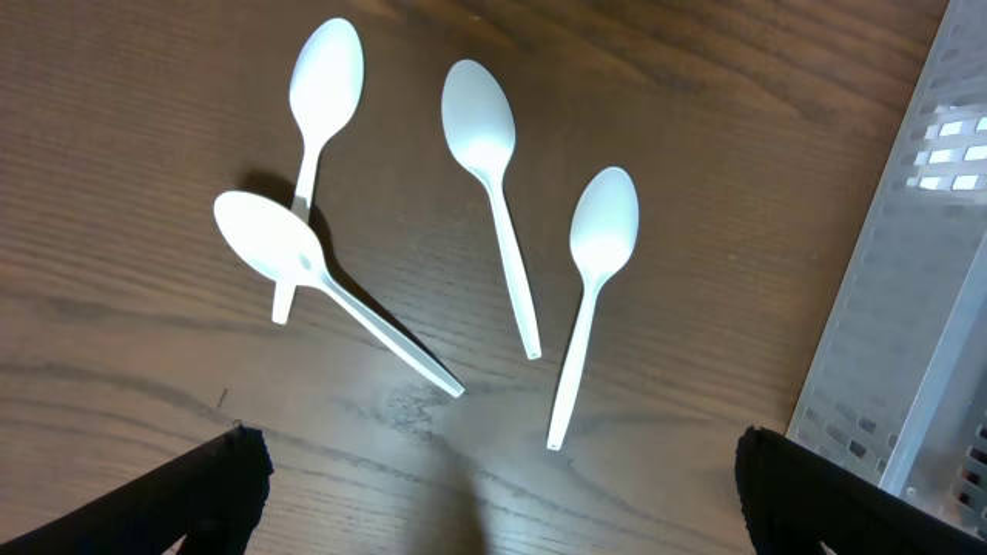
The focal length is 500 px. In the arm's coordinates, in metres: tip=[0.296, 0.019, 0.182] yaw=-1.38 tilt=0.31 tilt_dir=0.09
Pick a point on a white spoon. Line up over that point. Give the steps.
White spoon: at (478, 121)
Spot straight below the gripper: (484, 287)
Gap right in the image ≈ -0.004 m
Gap up in the image ≈ 0.090 m
Image right, in the arm's axes = (cos(yaw), sin(yaw)) = (cos(-1.38), sin(-1.38)) = (0.190, -0.982)
Image up, in the arm's axes = (-sin(yaw), cos(yaw)) = (0.982, 0.190)
Move = gap right × image right + gap up × image up = -0.004 × (0.190, -0.982) + 0.090 × (0.982, 0.190) = (0.088, 0.021) m
New position = tip + move = (0.296, 0.019) + (0.088, 0.021) = (0.384, 0.040) m
Distance to move = √(0.088² + 0.021²) = 0.090 m
Lined up already (within 0.02 m)? 0.090 ≥ 0.02, so no
